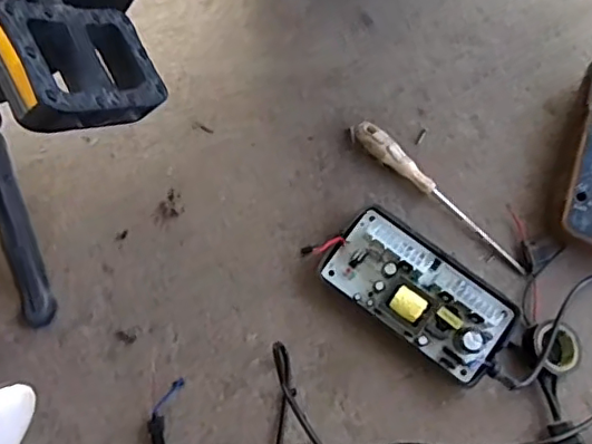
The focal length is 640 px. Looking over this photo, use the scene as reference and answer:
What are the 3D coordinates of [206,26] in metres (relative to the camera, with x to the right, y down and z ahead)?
(-0.092, -0.202, 0.654)

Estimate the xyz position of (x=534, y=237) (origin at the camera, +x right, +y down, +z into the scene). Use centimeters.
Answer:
(22.6, 1.4, 60.2)

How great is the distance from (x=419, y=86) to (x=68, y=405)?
45.1cm

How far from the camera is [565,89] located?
2.082ft

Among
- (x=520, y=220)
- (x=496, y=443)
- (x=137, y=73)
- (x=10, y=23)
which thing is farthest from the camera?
(x=520, y=220)

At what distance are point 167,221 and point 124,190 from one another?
0.05m

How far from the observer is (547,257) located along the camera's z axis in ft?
1.95

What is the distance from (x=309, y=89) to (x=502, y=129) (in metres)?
0.20

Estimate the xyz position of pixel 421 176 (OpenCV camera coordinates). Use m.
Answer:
(0.119, -0.043, 0.601)

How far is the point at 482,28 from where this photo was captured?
25.73 inches

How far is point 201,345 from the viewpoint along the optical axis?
1.881 ft

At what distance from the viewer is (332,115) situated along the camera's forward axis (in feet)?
2.10

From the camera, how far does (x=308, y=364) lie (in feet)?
1.86

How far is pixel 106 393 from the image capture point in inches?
22.24

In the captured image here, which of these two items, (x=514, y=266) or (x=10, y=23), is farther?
(x=514, y=266)

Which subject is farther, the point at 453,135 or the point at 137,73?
the point at 453,135

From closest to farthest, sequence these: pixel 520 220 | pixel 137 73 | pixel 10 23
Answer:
pixel 10 23 → pixel 137 73 → pixel 520 220

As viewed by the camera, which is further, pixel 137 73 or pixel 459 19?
pixel 459 19

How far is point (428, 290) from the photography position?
0.57 metres

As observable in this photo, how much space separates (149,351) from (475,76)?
0.42 m

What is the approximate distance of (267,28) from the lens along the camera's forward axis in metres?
0.66

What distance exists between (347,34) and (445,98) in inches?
4.78

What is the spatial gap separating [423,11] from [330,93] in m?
0.13
